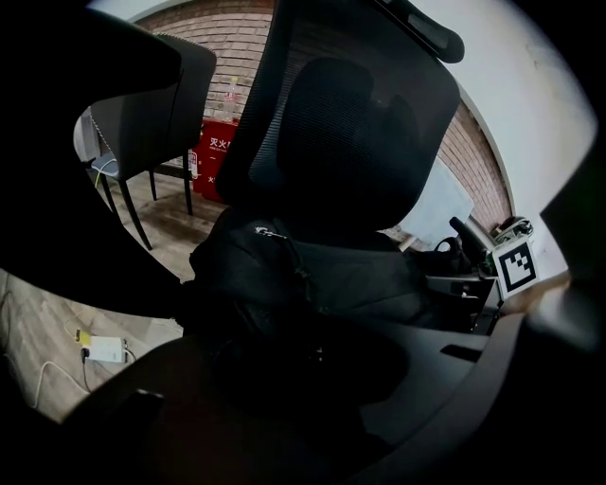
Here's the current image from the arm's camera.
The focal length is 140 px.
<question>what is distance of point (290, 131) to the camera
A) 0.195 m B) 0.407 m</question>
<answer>A) 0.195 m</answer>
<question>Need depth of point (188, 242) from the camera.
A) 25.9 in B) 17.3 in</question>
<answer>A) 25.9 in</answer>
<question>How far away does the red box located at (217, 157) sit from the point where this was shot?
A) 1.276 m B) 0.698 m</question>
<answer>B) 0.698 m</answer>
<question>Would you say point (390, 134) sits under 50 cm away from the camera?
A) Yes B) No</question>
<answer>A) Yes</answer>
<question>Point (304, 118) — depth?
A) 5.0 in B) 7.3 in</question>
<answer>B) 7.3 in</answer>
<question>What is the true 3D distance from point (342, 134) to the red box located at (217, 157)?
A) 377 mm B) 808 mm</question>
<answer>B) 808 mm</answer>
